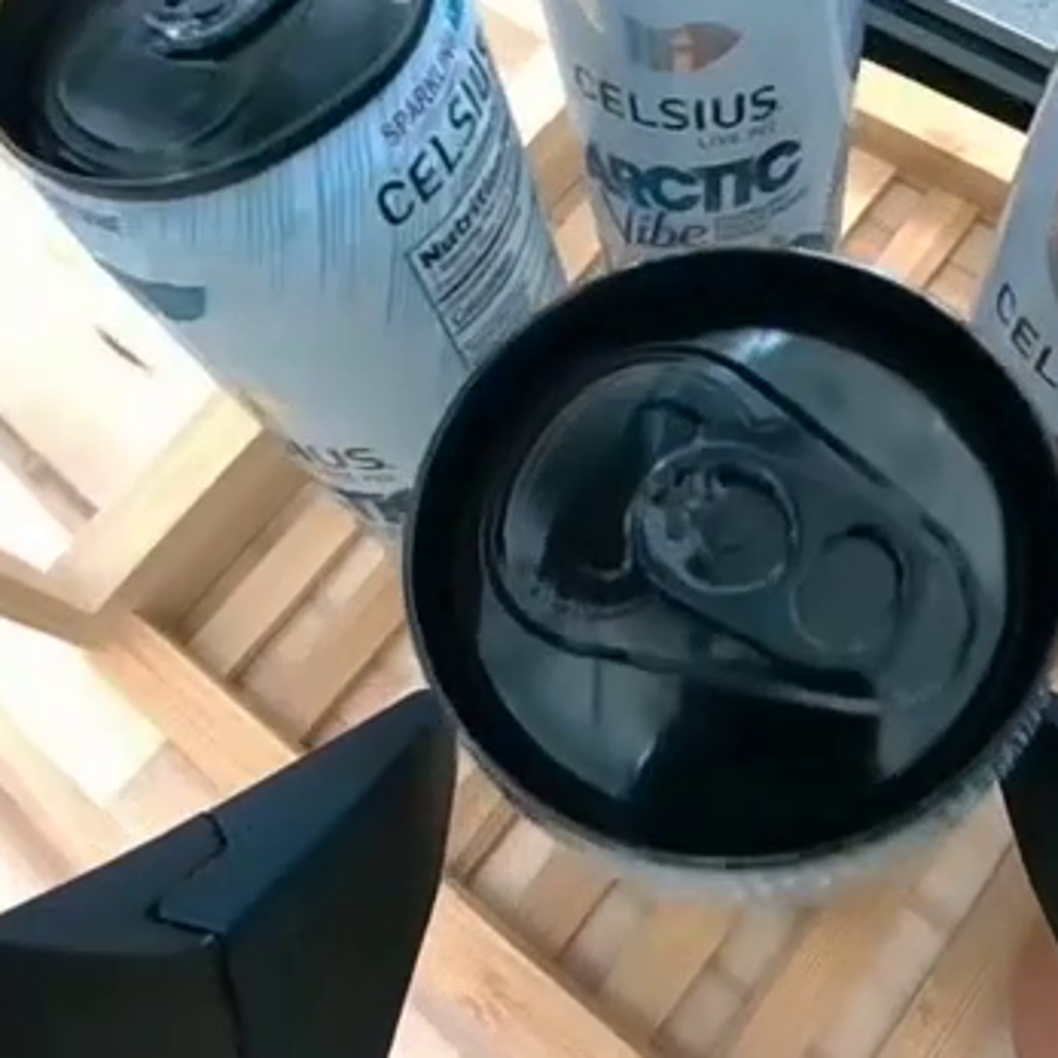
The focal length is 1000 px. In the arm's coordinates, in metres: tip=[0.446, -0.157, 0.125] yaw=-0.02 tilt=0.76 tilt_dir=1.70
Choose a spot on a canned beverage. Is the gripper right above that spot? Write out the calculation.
Canned beverage: at (727, 550)
Where the gripper would land: (739, 725)
Error right in the picture ~ 0.001 m
Error up in the picture ~ 0.008 m
Picture right, in the arm's axes = (cos(yaw), sin(yaw)) = (cos(-0.02), sin(-0.02)) = (1.000, -0.020)
Picture up, in the arm's axes = (-sin(yaw), cos(yaw)) = (0.020, 1.000)
Move = error right * picture right + error up * picture up = 0.001 * (1.000, -0.020) + 0.008 * (0.020, 1.000) = (0.001, 0.008) m
Goal = tip + move = (0.446, -0.157) + (0.001, 0.008) = (0.447, -0.149) m
Distance to move = sqrt(0.001**2 + 0.008**2) = 0.008 m
Lined up (within 0.02 m)? 0.008 < 0.02, so yes
